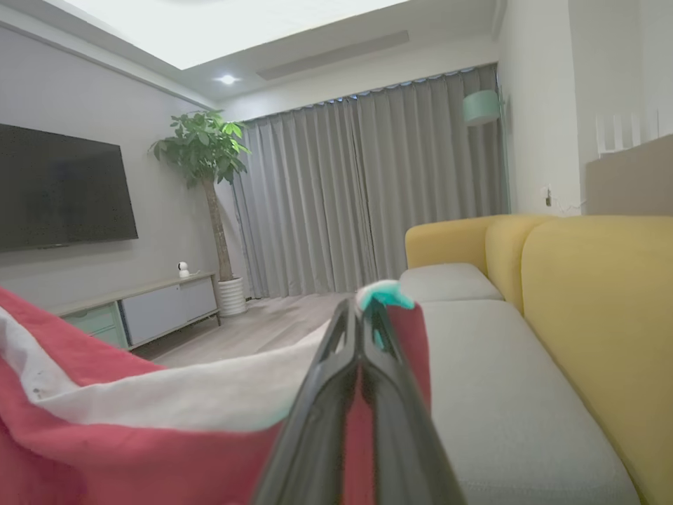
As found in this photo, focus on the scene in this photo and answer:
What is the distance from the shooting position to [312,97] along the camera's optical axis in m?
3.793

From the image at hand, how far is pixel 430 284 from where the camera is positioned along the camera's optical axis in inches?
74.81

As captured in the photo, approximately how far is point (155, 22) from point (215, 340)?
238.6cm

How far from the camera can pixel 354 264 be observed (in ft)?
12.684

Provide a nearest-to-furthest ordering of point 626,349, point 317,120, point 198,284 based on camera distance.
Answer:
point 626,349 < point 198,284 < point 317,120

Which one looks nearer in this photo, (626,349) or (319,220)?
(626,349)

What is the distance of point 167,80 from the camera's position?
344.7 cm

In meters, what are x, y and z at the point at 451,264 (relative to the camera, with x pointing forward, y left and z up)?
(2.557, -0.867, -0.088)

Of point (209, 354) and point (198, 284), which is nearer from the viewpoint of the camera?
point (209, 354)

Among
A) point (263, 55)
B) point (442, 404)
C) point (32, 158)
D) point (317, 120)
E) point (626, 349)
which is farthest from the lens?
point (317, 120)

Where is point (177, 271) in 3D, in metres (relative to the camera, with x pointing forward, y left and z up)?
(3.218, 1.446, -0.181)

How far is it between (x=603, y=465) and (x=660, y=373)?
0.169 meters

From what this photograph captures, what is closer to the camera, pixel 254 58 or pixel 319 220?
pixel 254 58

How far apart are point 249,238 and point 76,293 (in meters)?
2.057

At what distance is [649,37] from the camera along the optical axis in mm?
1337

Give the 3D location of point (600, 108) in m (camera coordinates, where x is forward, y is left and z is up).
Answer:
(1.443, -1.132, 0.621)

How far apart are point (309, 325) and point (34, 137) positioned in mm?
2156

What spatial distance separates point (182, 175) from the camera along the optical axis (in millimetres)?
3477

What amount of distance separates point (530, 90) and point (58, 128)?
3.129 metres

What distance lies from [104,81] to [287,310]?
2.387m

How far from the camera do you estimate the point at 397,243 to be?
370.6 cm

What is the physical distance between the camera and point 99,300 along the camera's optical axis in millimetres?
2149

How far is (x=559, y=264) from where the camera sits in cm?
92.3
